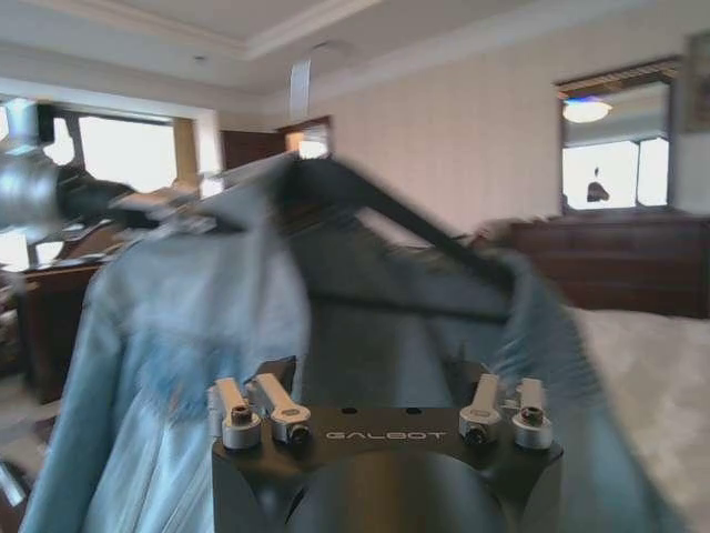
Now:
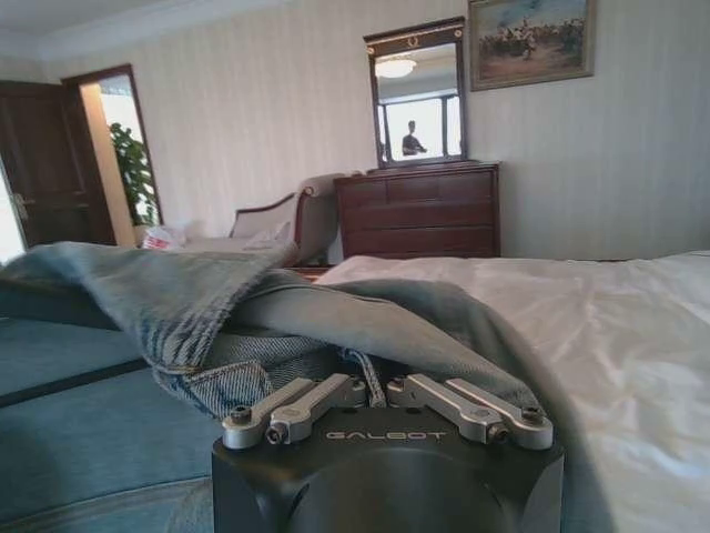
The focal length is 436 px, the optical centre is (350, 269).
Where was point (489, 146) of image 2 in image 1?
[703, 194]
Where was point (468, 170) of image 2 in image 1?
[671, 222]
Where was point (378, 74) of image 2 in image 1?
[567, 119]
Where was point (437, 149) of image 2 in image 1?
[629, 197]
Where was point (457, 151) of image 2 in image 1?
[657, 201]
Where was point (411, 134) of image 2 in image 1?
[596, 181]
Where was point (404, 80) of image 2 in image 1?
[597, 124]
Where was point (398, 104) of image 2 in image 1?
[587, 149]
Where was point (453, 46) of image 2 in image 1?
[662, 86]
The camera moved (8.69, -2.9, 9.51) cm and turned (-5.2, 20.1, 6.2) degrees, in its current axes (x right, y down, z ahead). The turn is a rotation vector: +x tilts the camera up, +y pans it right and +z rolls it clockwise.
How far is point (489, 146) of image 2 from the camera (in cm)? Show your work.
In image 1: (703, 194)
Lens distortion: small
Without the rotation = (703, 194) rotated by (5.2, -20.1, -6.2) degrees = (494, 145)
Shift in x = 494 − 489 = 5 px, too small to triangulate
Depth by eye ≈ 323.2 cm
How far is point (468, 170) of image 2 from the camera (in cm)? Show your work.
In image 1: (671, 222)
Lens distortion: small
Without the rotation = (671, 222) rotated by (5.2, -20.1, -6.2) degrees = (473, 170)
Shift in x = 473 − 468 = 5 px, too small to triangulate
Depth by eye ≈ 288.0 cm
